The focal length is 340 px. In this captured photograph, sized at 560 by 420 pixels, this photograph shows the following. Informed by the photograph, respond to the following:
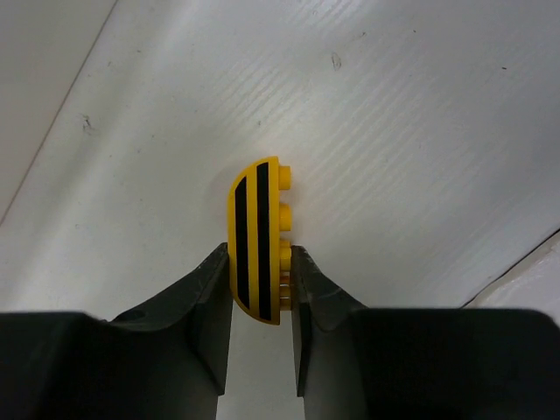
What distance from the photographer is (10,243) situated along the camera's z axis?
0.573 ft

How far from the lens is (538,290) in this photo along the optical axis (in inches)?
5.61

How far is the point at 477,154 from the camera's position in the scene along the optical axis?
5.59 inches

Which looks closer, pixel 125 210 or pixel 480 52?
pixel 480 52

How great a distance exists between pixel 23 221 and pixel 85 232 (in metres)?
0.035

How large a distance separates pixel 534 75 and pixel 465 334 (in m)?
0.149

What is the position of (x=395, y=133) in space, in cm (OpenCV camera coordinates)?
(4.8, -3.5, 14.5)

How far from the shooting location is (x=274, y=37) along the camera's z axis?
0.483 ft

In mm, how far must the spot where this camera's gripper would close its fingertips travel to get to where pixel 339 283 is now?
36

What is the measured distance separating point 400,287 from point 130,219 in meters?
0.130

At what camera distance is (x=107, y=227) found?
0.167 m

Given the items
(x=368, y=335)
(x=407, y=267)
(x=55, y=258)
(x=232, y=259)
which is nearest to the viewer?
(x=368, y=335)

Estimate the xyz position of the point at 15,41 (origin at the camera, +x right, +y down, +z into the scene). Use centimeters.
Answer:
(-12.6, -8.2, 16.0)

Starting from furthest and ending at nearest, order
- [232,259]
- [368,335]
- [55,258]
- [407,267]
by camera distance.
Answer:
[55,258] → [407,267] → [232,259] → [368,335]

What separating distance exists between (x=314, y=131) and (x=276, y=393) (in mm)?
125

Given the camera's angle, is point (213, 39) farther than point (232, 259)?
Yes

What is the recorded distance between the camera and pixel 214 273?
4.19 inches

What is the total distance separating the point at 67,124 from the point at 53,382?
166 mm

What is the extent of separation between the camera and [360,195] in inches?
5.89

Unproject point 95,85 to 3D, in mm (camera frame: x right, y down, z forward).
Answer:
(-88, -61, 160)

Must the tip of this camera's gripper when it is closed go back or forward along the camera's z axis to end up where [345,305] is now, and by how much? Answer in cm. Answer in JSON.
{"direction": "back", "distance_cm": 6.8}

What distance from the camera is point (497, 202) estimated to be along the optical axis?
14.3 cm

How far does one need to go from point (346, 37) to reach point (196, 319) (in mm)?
128

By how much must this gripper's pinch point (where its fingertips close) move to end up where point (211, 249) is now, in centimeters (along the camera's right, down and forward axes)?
(-2.7, 0.0, 1.2)

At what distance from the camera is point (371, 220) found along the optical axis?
15.0cm

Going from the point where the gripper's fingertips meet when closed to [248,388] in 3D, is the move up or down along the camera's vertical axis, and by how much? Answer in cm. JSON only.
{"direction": "down", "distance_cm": 6.9}
